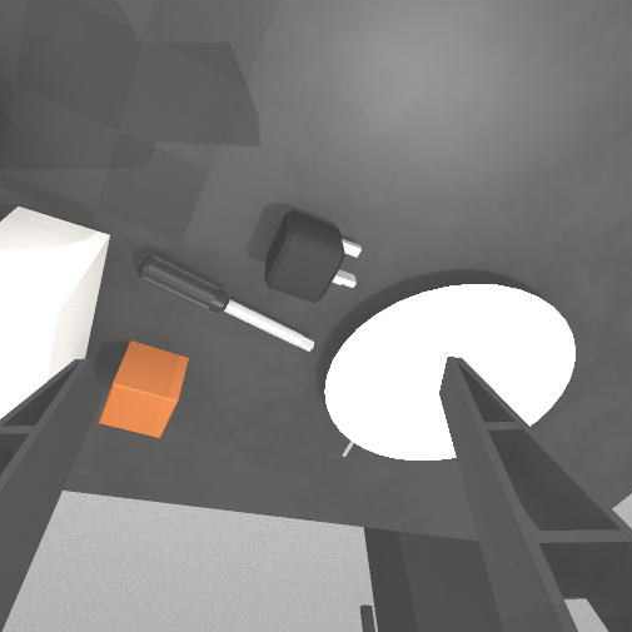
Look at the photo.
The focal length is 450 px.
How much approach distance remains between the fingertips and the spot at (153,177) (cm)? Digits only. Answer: 15.4
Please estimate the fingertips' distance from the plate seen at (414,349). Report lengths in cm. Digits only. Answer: 22.6
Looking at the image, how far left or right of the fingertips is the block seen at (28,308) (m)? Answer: left 0.115
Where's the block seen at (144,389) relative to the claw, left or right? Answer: left
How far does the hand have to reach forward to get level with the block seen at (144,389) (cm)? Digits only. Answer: 11.6
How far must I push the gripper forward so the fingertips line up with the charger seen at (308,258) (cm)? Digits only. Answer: 12.1
